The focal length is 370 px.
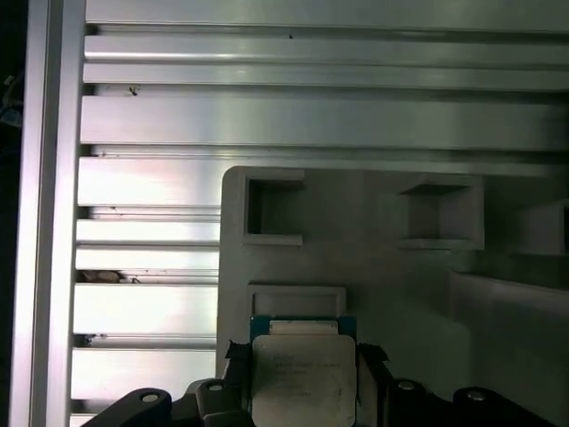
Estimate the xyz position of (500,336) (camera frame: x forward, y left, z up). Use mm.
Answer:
(176, -106, -60)

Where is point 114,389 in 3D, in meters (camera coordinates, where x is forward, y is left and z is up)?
(0.220, 0.105, -0.109)

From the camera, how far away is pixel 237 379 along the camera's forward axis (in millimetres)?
121

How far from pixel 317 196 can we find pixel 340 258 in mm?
40

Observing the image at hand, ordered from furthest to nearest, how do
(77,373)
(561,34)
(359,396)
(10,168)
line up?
(10,168) → (561,34) → (77,373) → (359,396)

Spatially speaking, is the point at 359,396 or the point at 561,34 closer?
the point at 359,396

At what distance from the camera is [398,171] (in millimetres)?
234

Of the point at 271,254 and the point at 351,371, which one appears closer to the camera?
the point at 351,371

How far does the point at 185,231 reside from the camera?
0.748 ft

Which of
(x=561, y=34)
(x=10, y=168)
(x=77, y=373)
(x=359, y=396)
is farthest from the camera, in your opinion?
(x=10, y=168)

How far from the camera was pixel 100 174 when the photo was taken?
0.229 meters

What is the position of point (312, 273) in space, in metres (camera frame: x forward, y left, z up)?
(0.221, -0.017, -0.036)

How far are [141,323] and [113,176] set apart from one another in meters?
0.094

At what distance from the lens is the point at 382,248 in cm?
22.3

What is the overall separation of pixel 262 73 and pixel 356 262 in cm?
13.4

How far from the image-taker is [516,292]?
164mm

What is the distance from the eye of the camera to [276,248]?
22.2cm

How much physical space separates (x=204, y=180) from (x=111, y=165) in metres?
0.060

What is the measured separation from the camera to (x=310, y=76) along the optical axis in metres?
0.236

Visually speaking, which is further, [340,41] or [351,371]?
[340,41]

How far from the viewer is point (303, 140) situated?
23.3 cm

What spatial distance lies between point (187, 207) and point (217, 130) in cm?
5.2

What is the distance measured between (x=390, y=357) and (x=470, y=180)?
0.373ft
